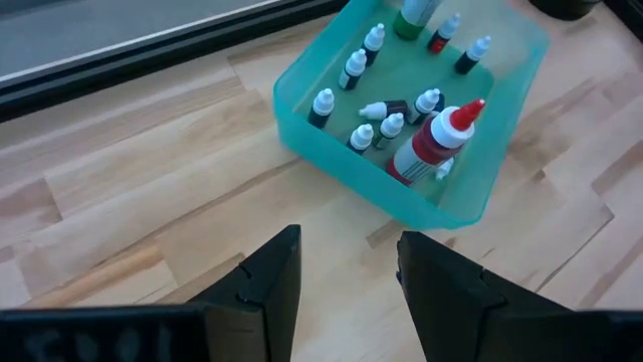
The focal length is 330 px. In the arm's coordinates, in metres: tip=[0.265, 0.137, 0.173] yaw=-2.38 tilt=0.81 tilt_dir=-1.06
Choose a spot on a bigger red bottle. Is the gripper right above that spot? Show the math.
Bigger red bottle: pixel (432, 146)
Spot straight below the gripper: (283, 293)
Gap right in the image ≈ 0.094 m
Gap up in the image ≈ 0.098 m
Image right, in the arm's axes = (cos(yaw), sin(yaw)) = (cos(-2.38), sin(-2.38)) = (-0.724, -0.690)
Image up, in the arm's axes = (-sin(yaw), cos(yaw)) = (0.690, -0.724)
Move = gap right · image right + gap up · image up = 0.094 · (-0.724, -0.690) + 0.098 · (0.690, -0.724) = (0.000, -0.136) m
New position = tip + move = (0.265, 0.137) + (0.000, -0.136) = (0.265, 0.001) m
Distance to move = √(0.000² + (-0.136)²) = 0.136 m
Lined up (within 0.02 m)? 0.136 ≥ 0.02, so no
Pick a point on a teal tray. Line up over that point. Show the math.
Teal tray: pixel (332, 106)
Spot straight below the gripper: (283, 293)
Gap right in the image ≈ 0.028 m
Gap up in the image ≈ 0.152 m
Image right, in the arm's axes = (cos(yaw), sin(yaw)) = (cos(-2.38), sin(-2.38)) = (-0.724, -0.690)
Image up, in the arm's axes = (-sin(yaw), cos(yaw)) = (0.690, -0.724)
Move = gap right · image right + gap up · image up = 0.028 · (-0.724, -0.690) + 0.152 · (0.690, -0.724) = (0.085, -0.129) m
New position = tip + move = (0.265, 0.137) + (0.085, -0.129) = (0.350, 0.008) m
Distance to move = √(0.085² + (-0.129)²) = 0.154 m
Lined up before the move (within 0.02 m)? 0.154 ≥ 0.02, so no
